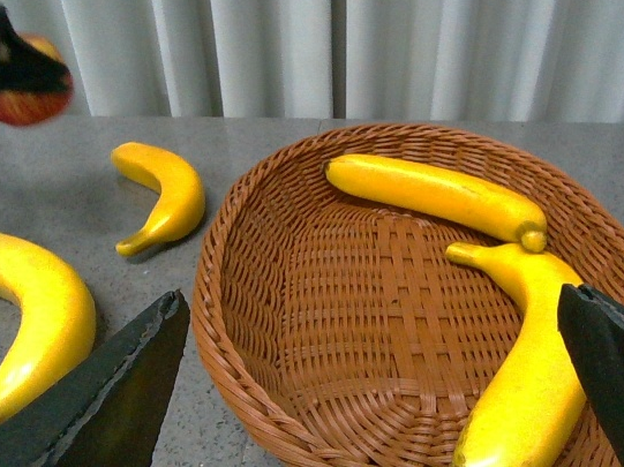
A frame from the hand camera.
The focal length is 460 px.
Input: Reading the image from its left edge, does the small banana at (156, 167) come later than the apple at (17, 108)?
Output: yes
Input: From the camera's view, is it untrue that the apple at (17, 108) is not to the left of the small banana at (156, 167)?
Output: yes
